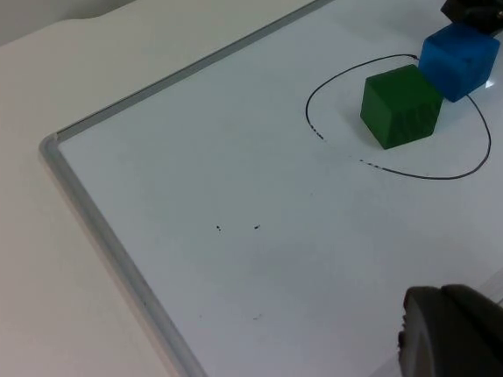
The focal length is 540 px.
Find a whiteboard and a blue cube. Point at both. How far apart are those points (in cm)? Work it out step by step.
Whiteboard: pixel (234, 185), depth ~ 49.2 cm
Blue cube: pixel (460, 60), depth ~ 48.6 cm
Difference across the image ~ 23.1 cm
Depth difference = 49.2 - 48.6 = 0.6 cm
Straight-line distance = sqrt(difference across the image**2 + depth difference**2) = sqrt(23.1**2 + 0.6**2) = 23.1 cm
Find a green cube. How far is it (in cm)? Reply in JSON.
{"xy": [401, 104], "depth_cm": 46.4}
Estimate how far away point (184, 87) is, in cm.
59.1
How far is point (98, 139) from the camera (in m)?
0.552
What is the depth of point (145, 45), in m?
0.651
